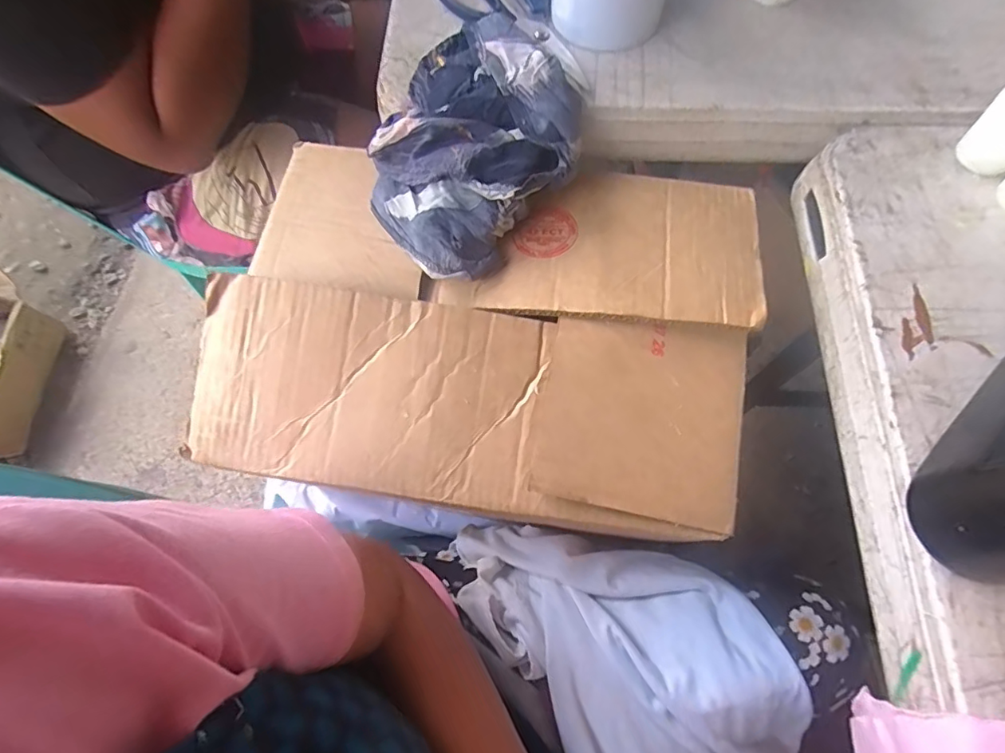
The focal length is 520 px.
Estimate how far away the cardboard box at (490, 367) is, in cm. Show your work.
Edges: (210, 289), (744, 371)
Actual span: about 38.4 cm
Span in the image = sqrt((744 - 210)^2 + (371 - 289)^2) = 540 px
Distance = focal length * actual span / span in the image = 520 * 38.4 / 540 = 37.0 cm
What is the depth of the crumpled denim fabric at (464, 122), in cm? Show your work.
Edges: (544, 23), (423, 270)
Actual span: about 19.5 cm
Span in the image = sqrt((544 - 423)^2 + (270 - 23)^2) = 275 px
Distance = focal length * actual span / span in the image = 520 * 19.5 / 275 = 36.9 cm
